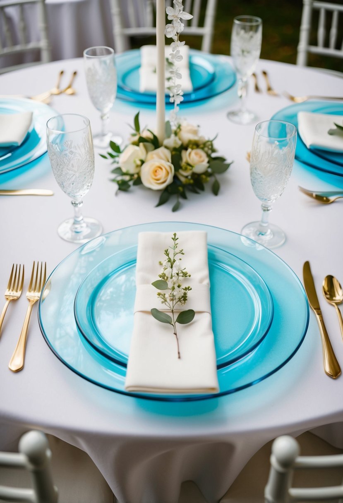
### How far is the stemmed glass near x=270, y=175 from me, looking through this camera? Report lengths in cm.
97.2 centimetres.

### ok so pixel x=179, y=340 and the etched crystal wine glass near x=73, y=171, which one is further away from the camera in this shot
The etched crystal wine glass near x=73, y=171.

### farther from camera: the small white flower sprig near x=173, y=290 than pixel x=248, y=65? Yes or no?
No.

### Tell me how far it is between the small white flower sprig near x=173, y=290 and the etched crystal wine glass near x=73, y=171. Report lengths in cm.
23.6 centimetres.

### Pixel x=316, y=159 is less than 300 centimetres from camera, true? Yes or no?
Yes.

